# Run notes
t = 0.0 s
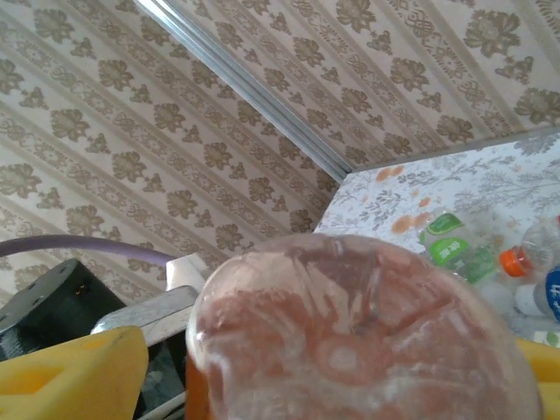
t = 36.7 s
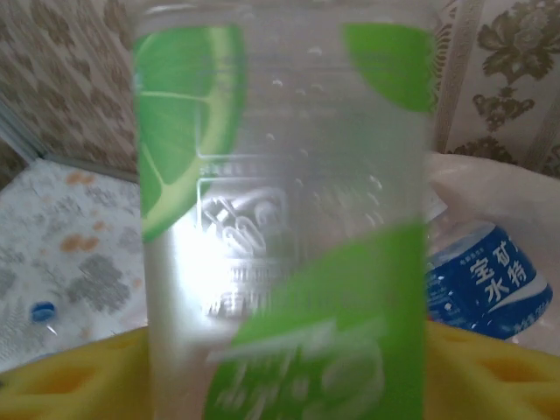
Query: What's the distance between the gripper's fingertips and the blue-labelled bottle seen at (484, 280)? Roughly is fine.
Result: About 13 centimetres.
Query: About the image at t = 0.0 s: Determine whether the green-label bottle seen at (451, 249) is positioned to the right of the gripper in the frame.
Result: Yes.
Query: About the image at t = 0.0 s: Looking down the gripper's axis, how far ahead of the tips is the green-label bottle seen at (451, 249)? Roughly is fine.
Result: About 28 centimetres.
